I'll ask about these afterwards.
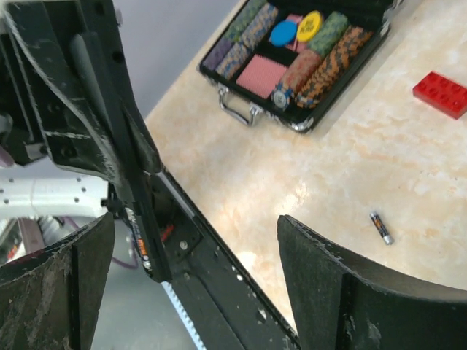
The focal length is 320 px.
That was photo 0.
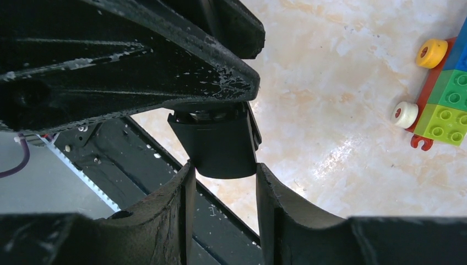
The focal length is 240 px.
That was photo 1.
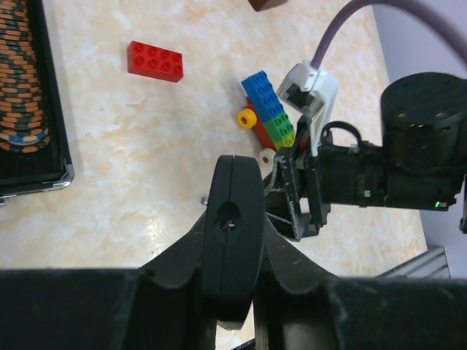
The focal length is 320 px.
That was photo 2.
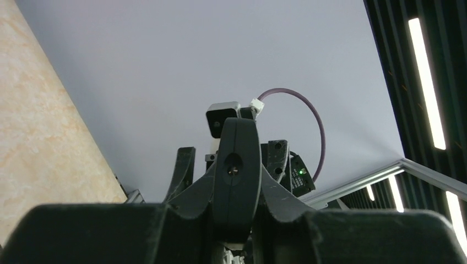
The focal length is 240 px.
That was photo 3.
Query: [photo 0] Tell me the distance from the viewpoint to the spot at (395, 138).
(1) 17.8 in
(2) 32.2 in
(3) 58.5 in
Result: (1)
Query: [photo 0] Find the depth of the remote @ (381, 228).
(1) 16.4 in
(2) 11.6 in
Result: (1)
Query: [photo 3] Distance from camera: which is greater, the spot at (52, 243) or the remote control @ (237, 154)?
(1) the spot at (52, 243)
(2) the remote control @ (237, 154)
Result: (2)
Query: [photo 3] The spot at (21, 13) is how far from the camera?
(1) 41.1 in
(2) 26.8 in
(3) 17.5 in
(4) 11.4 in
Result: (2)
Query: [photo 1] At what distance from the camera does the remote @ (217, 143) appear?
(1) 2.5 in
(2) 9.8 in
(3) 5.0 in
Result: (3)
